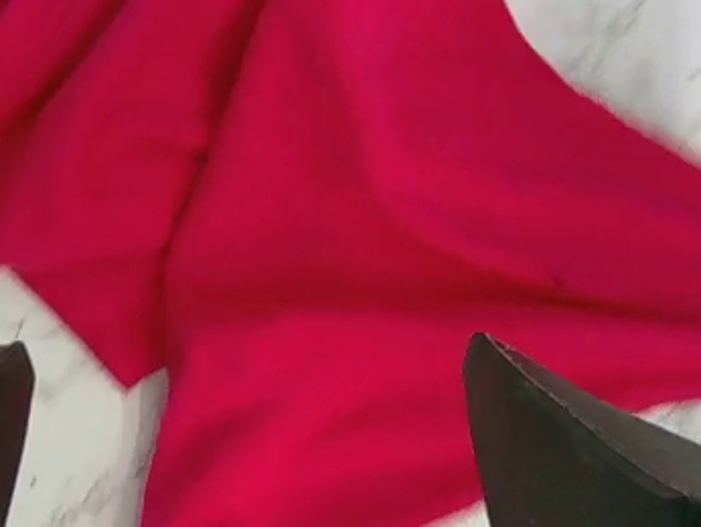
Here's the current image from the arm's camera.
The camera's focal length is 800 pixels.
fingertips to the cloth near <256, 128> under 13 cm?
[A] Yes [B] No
B
